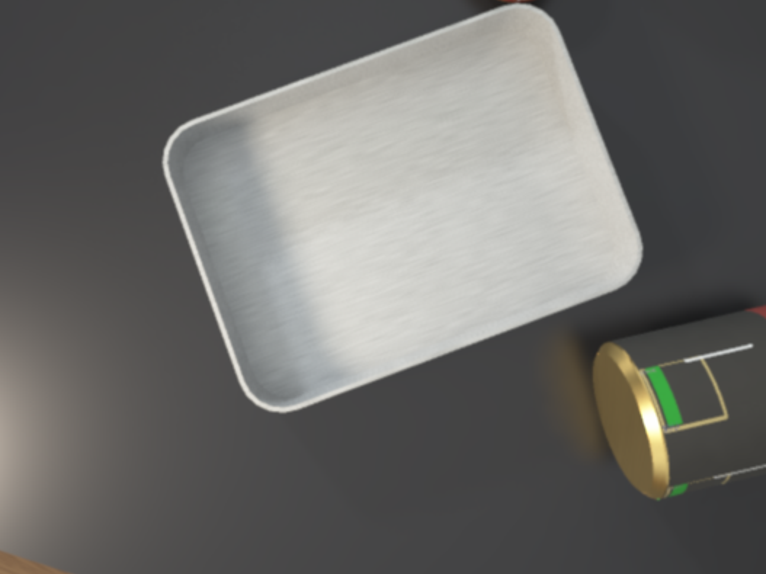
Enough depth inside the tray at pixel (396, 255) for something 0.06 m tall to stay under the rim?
No
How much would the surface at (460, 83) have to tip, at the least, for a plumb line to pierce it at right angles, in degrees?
0
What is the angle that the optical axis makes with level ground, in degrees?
88
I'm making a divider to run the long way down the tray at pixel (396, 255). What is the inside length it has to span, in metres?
0.20
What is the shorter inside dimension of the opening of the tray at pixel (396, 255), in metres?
0.14
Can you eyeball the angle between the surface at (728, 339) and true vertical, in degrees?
35
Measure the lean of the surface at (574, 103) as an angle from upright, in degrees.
1
